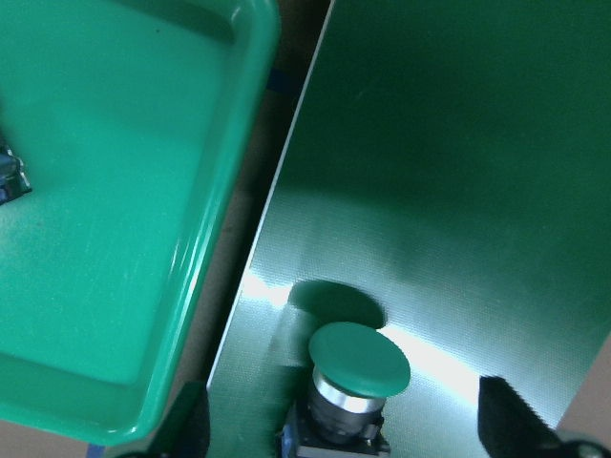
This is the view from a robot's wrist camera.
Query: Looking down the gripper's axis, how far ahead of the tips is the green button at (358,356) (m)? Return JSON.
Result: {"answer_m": 0.008}
